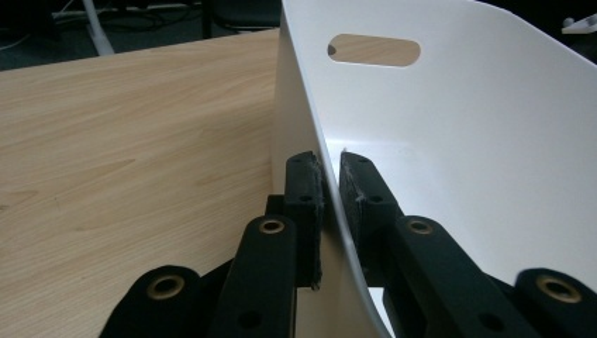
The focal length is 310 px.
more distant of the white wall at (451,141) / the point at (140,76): The point at (140,76)
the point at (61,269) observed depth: 19.9 centimetres
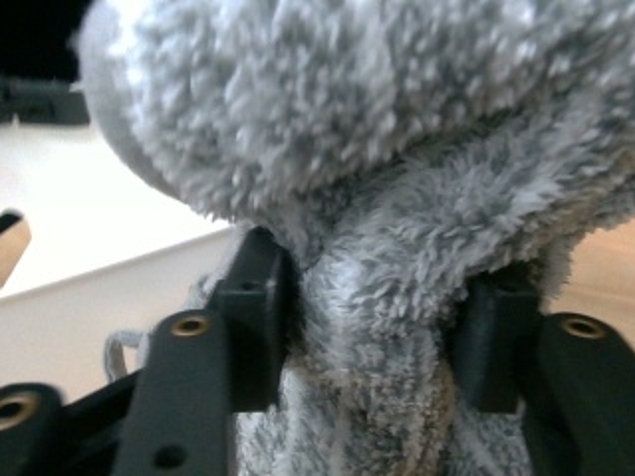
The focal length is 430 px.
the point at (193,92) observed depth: 6.2 centimetres
